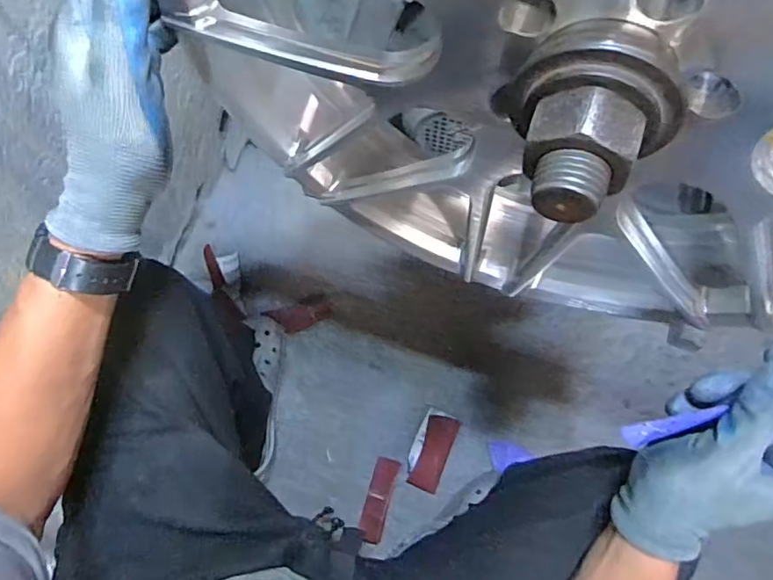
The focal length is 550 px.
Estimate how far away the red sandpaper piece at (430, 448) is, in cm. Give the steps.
Edges: (446, 415), (418, 489)
Actual span ≈ 12.6 cm
Apparent span = √((446 − 418)² + (489 − 415)²) = 79 px
Distance from the camera = focal length × actual span / apparent span = 550 × 12.6 / 79 = 87.7 cm
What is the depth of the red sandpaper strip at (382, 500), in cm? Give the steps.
Edges: (389, 458), (366, 542)
Actual span ≈ 13.6 cm
Apparent span = √((389 − 366)² + (542 − 458)²) = 87 px
Distance from the camera = focal length × actual span / apparent span = 550 × 13.6 / 87 = 86.0 cm
